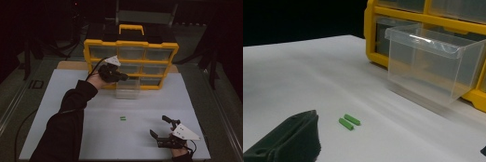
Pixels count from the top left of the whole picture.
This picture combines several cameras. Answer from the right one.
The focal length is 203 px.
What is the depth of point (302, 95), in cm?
32.2
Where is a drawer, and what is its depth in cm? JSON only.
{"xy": [429, 58], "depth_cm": 26.4}
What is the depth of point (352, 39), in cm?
65.8
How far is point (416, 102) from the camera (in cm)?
32.5
